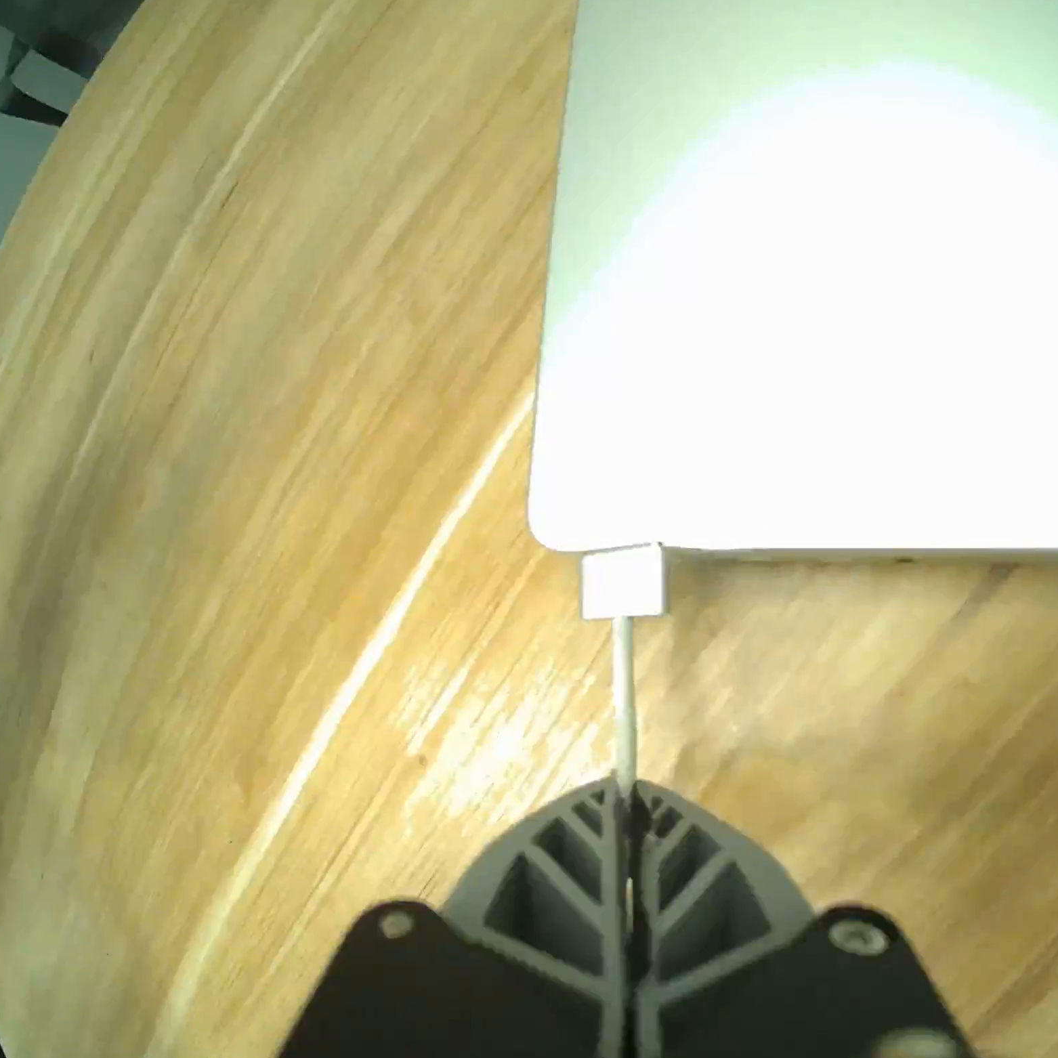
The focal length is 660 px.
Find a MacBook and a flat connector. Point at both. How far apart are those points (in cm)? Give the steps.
MacBook: at (938, 332), depth ≈ 10.8 cm
Flat connector: at (624, 582), depth ≈ 12.0 cm
Gap in the image plane ≈ 6.9 cm
Depth gap = 12.0 - 10.8 = 1.2 cm
Distance = sqrt(gap in the image plane^2 + depth gap^2) = sqrt(6.9^2 + 1.2^2) = 7.0 cm
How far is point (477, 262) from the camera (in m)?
0.171
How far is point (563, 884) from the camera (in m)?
0.085
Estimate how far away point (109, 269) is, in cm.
26.7
